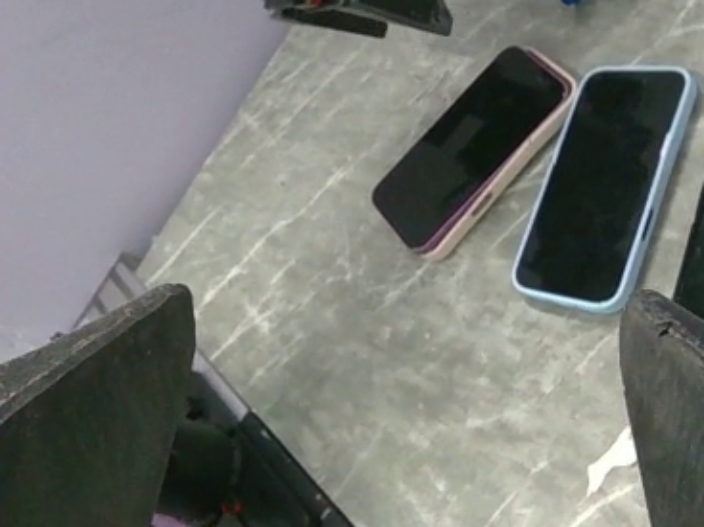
The light-blue-cased phone would fall on which page of a book spread, left or right, if the image is printed as-is?
right
From the viewpoint of someone looking back toward the camera, is the light-blue-cased phone on their right or left?
left
